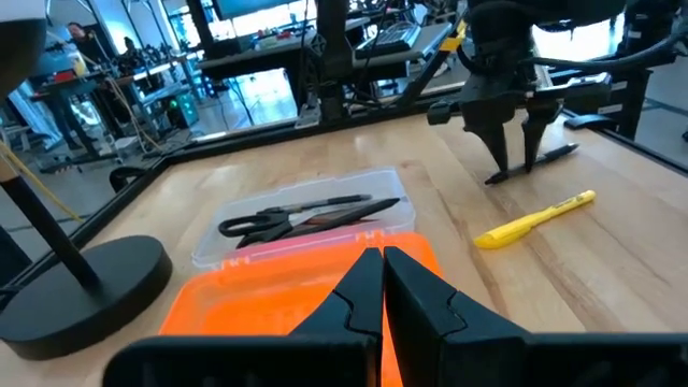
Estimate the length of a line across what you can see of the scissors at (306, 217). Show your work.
Actual span ≈ 20.4 cm
Endpoints: (222, 234), (398, 199)
Span in the image = √((398 − 222)² + (234 − 199)²) = 179 px
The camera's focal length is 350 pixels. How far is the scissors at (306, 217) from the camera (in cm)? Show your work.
Depth = focal length × actual span / span in the image = 350 × 20.4 / 179 = 39.9 cm
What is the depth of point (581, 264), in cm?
28.2
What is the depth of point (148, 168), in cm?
69.0
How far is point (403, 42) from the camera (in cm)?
95.4
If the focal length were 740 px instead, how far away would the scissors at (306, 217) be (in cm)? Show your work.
Depth = focal length × actual span / span in the image = 740 × 20.4 / 179 = 84.3 cm
